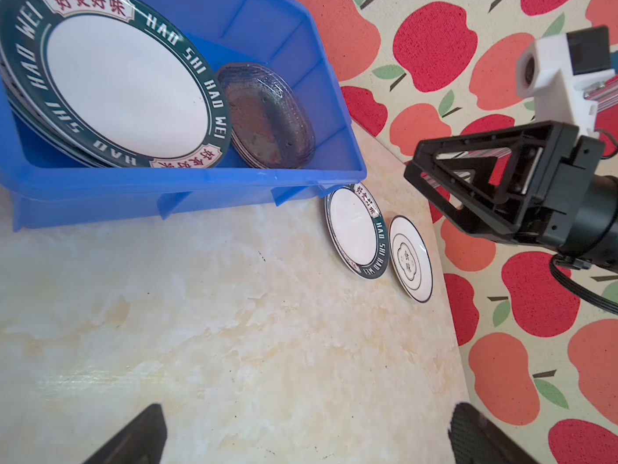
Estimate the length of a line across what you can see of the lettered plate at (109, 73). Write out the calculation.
Physical span ≈ 17.7 cm
Edge pixels: (11, 79), (215, 79)
Apparent span = 215 − 11 = 204 px
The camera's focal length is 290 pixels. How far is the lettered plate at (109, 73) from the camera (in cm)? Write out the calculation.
Depth = focal length × physical span ÷ apparent span = 290 × 17.7 ÷ 204 = 25.2 cm
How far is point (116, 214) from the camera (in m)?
0.237
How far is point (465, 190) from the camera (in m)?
0.203
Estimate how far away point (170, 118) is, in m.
0.297
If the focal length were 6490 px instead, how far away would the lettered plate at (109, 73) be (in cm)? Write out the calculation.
Depth = focal length × physical span ÷ apparent span = 6490 × 17.7 ÷ 204 = 563.1 cm
